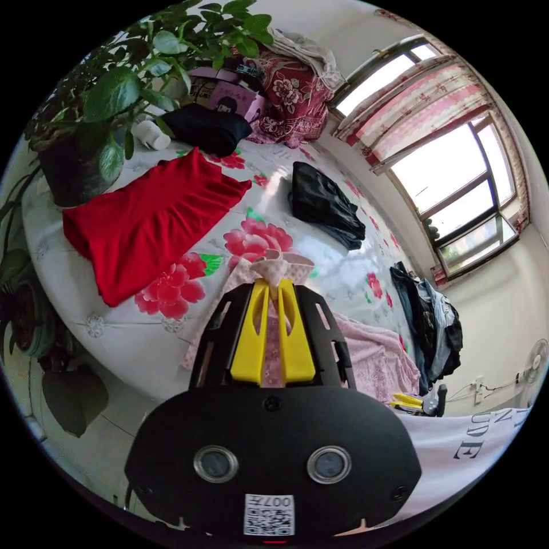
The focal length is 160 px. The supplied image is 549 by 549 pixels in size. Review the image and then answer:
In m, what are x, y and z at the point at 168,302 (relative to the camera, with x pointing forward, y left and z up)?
(0.208, 0.159, -0.034)

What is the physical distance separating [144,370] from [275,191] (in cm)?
53.9

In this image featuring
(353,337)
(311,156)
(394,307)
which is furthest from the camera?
(311,156)

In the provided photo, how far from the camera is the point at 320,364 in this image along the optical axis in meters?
0.06

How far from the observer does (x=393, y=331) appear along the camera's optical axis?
22.13 inches

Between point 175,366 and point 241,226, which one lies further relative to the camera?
point 241,226

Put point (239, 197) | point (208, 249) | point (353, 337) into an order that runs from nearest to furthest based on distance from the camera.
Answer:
point (208, 249) < point (239, 197) < point (353, 337)

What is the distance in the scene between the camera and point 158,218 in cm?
21.9

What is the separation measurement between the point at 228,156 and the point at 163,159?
8.75 inches

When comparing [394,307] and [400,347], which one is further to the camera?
[394,307]

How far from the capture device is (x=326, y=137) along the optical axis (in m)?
1.18

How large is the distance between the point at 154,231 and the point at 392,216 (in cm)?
216.1

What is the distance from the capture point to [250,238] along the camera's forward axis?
0.34m

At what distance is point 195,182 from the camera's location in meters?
0.28

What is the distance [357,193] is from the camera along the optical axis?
4.012 ft

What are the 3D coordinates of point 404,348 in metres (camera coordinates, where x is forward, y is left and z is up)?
(0.625, -0.656, -0.353)

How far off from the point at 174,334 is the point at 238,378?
0.627 ft

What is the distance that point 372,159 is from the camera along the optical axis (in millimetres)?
1157

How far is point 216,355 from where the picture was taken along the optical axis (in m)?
0.07

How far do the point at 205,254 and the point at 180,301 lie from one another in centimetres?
9.5

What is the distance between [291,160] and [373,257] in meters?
0.67

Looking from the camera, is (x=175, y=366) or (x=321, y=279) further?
(x=321, y=279)

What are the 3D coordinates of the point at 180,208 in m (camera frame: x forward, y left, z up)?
(0.251, 0.174, 0.130)
